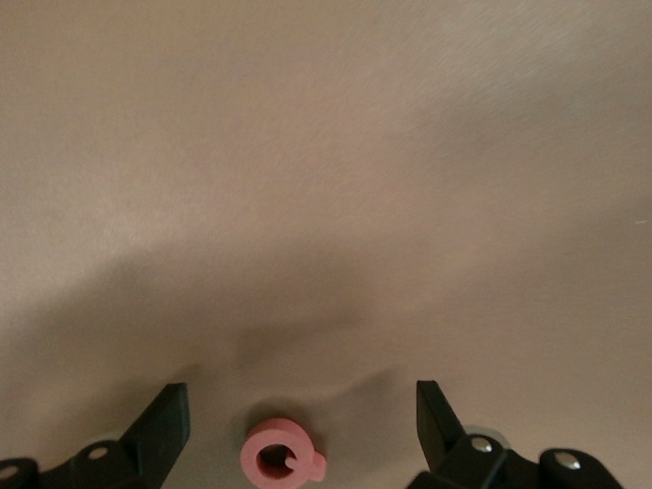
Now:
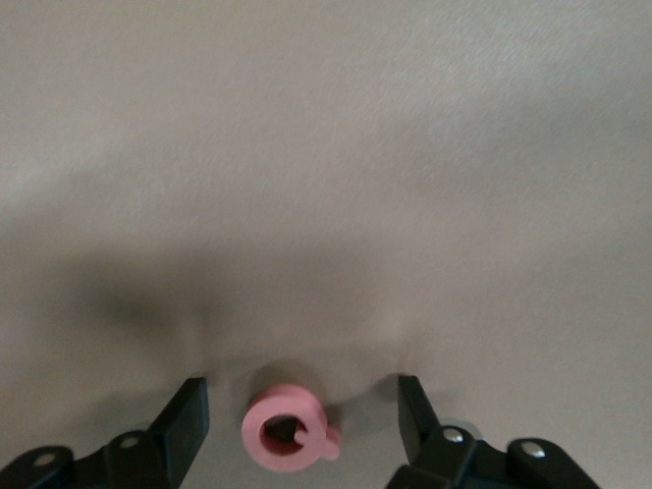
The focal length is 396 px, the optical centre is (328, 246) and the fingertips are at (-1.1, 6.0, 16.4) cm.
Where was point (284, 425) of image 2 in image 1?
[277, 453]
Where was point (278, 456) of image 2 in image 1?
[272, 480]
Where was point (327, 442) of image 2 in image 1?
[314, 466]
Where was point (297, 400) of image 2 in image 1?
[287, 432]
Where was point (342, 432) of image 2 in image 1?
[327, 455]
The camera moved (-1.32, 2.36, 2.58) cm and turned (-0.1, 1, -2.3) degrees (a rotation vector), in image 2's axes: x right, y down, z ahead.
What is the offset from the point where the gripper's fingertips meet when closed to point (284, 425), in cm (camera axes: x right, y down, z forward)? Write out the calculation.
Same point in image 1: (277, 453)
Lens distortion: small
Corrected for the turn = (277, 453) rotated by (0.1, -1, 2.3) degrees = (262, 450)
Parallax in y = 450 - 425 = 25 px
Pixels from centre = 450 - 246 = 204 px
Depth = (focal length * move down - pixels from centre * move ahead) / parallax = (396 * 2.36 - 204 * 2.58) / 25 = (934.56 - 526.32) / 25 = 408.24 / 25 = 16.3 cm
Right of the camera = (x - centre x) * depth / focal length = (284 - 328) * 16.3 / 396 = -1.8 cm
Down from the camera = (y - centre y) * depth / focal length = (425 - 246) * 16.3 / 396 = 7.4 cm
From the fingertips = (right, down, depth) - fingertips = (-1.8, 7.4, 16.3) - (-1.1, 6.0, 16.4) = (-0.7, 1.4, -0.1) cm
Is that point where the fingertips would close? maybe
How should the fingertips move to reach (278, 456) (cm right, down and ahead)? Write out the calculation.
Same point in image 1: (272, 480)
Lens distortion: small
Corrected for the turn = (272, 480) rotated by (0.1, -1, 2.3) degrees = (256, 477)
Parallax in x = 256 - 278 = -22 px
Pixels from centre = 256 - 328 = -72 px
Depth = (focal length * move right - pixels from centre * move ahead) / parallax = (396 * (-1.32) - (-72) * 2.58) / (-22) = (-522.72 - (-185.76)) / (-22) = -336.96 / (-22) = 15.3 cm
Right of the camera = (x - centre x) * depth / focal length = (278 - 328) * 15.3 / 396 = -1.9 cm
Down from the camera = (y - centre y) * depth / focal length = (456 - 246) * 15.3 / 396 = 8.1 cm
From the fingertips = (right, down, depth) - fingertips = (-1.9, 8.1, 15.3) - (-1.1, 6.0, 16.4) = (-0.8, 2.1, -1.1) cm
Is that point where the fingertips would close? no
